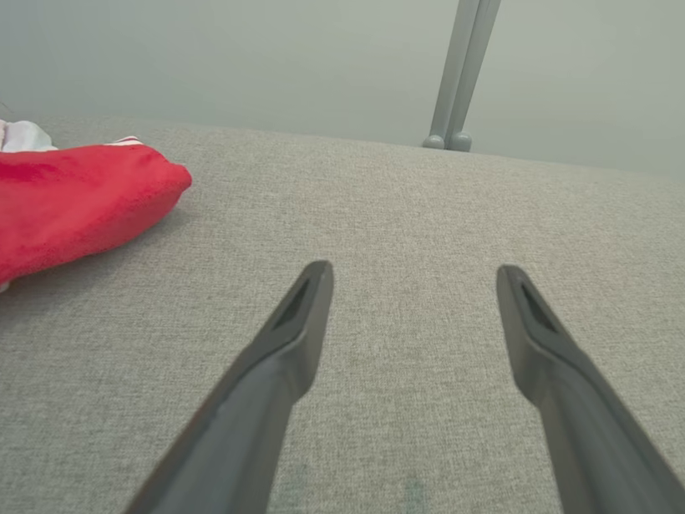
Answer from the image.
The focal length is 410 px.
[request] depth from camera for the grey post @ (465, 52)
[reply] About 60.4 centimeters from the camera.
[request] So how far away from us is pixel (291, 258) in this picture?
[reply] It's about 24.1 centimeters away.
[request] What's the range from the camera to pixel (138, 129)?
[reply] That's 35.6 centimeters.
[request] Which is closer to the camera if you compare pixel (378, 351) and pixel (201, 92)?
[reply] Pixel (378, 351), by the look of it.
[request] How far does pixel (5, 17) lie from the point of view of this shot?
[reply] Its depth is about 55.9 centimeters.
[request] What's the as-the-crow-flies distance from pixel (201, 92) to pixel (642, 98)?
[reply] Roughly 75.3 centimeters in a straight line.
